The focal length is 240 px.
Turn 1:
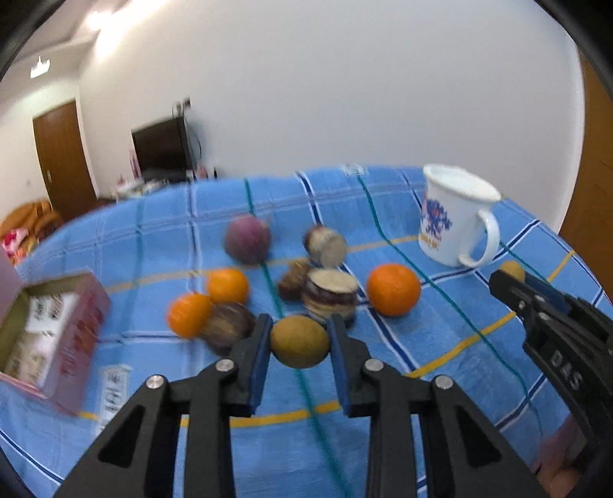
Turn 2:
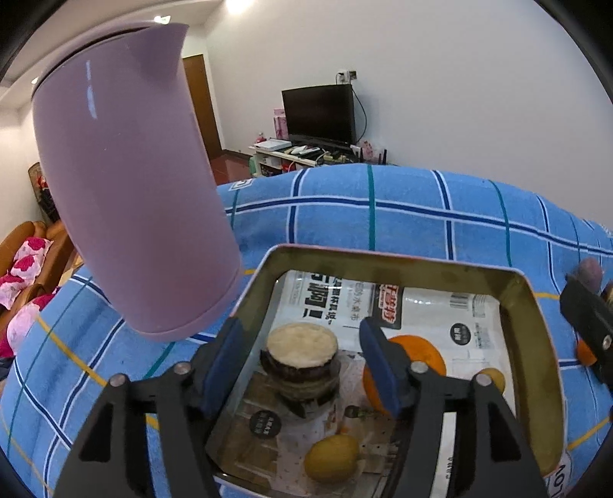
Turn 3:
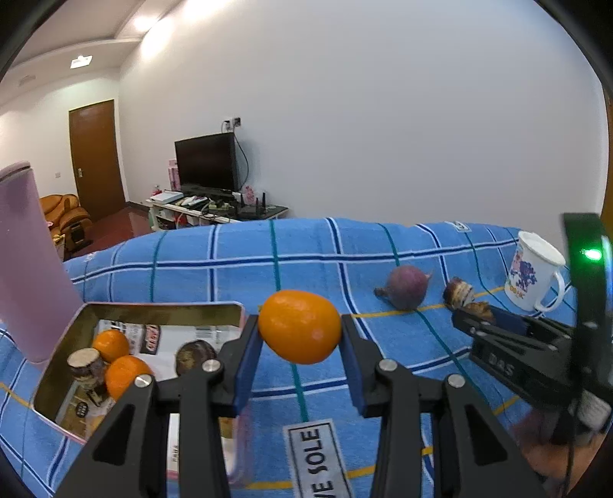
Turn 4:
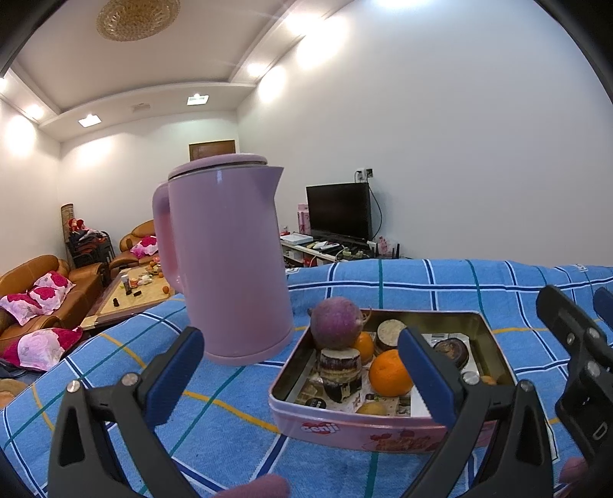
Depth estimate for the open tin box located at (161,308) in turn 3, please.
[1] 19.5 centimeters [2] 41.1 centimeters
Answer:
1
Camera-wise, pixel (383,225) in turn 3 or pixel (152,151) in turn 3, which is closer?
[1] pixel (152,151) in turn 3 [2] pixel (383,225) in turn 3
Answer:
2
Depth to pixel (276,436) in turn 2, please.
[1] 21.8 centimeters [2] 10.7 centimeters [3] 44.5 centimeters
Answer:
2
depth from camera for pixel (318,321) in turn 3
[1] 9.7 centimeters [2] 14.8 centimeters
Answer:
1
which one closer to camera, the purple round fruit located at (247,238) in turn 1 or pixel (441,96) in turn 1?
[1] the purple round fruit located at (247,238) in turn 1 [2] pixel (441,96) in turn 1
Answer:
1
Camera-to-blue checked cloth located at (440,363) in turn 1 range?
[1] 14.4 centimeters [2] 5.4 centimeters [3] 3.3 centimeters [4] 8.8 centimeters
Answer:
1
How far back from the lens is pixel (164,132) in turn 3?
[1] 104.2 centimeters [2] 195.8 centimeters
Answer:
2
